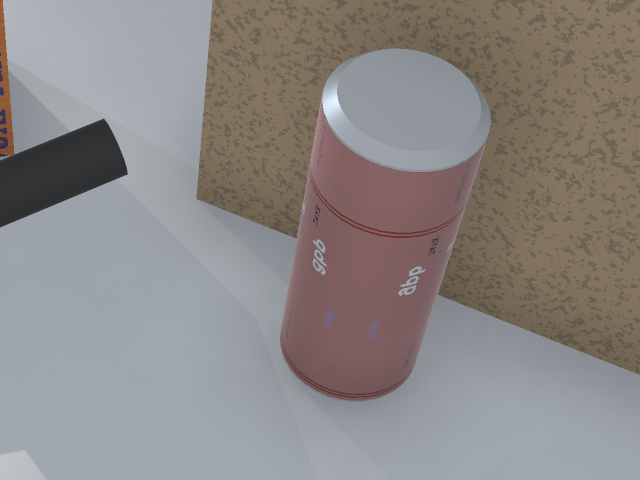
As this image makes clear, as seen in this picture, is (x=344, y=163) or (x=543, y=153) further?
(x=543, y=153)

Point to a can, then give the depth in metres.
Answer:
(379, 219), 0.403 metres

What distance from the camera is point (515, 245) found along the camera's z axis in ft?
1.597

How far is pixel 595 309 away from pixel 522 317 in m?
0.032

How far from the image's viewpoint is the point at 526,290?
502 mm

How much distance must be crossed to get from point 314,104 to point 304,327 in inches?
3.24

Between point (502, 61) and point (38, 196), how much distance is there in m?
0.165

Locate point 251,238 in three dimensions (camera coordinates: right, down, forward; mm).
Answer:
(-28, -1, 530)

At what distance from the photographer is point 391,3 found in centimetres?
43.0

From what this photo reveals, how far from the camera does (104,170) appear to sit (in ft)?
1.492

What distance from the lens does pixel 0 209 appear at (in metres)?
0.445

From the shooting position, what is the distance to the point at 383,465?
469mm

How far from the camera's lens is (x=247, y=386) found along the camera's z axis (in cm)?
48.3

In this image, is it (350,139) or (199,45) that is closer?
(350,139)

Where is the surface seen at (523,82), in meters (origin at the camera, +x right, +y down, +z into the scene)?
(0.068, -0.052, 0.432)

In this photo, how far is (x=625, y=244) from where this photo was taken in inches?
18.30

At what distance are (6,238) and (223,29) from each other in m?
0.126

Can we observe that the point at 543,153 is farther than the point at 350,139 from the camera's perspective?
Yes
